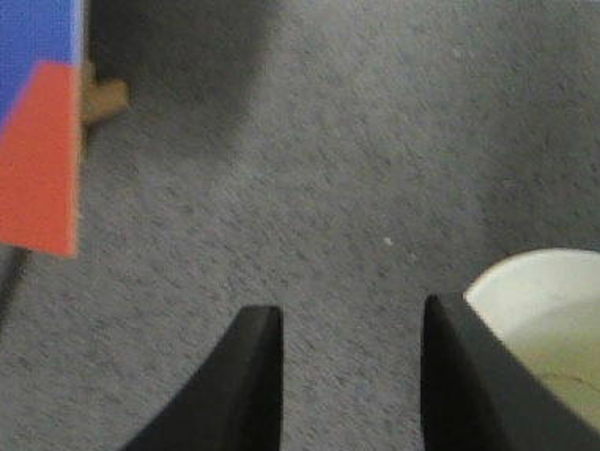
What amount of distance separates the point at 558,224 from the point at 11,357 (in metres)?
0.307

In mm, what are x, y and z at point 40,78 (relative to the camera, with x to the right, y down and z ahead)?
(-102, -58, 313)

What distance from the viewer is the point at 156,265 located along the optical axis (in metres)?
0.462

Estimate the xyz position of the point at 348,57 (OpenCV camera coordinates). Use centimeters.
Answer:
(3.2, -10.9, 49.9)

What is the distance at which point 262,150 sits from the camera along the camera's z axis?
48.5 centimetres

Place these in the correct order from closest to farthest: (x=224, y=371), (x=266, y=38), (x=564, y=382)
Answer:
(x=224, y=371), (x=564, y=382), (x=266, y=38)

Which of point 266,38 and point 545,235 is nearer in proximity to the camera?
point 545,235

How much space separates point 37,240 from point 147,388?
133 millimetres

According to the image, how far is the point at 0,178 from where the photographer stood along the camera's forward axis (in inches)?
12.88

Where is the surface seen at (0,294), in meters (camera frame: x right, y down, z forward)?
(-0.172, 0.039, 0.473)

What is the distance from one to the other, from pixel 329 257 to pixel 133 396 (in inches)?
5.00

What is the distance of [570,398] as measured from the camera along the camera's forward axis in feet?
1.179

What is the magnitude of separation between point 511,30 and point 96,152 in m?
0.273

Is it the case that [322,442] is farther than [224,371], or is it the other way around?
[322,442]

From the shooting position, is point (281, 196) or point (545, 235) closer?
point (545, 235)

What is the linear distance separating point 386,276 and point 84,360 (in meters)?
0.170

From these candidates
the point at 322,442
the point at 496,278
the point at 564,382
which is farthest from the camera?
the point at 322,442

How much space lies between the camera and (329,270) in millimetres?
443

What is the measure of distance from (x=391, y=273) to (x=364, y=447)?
9.1 cm

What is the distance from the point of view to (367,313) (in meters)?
0.429

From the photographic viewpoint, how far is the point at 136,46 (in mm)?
542

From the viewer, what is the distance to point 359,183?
1.516ft

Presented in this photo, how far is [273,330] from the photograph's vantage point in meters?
0.109
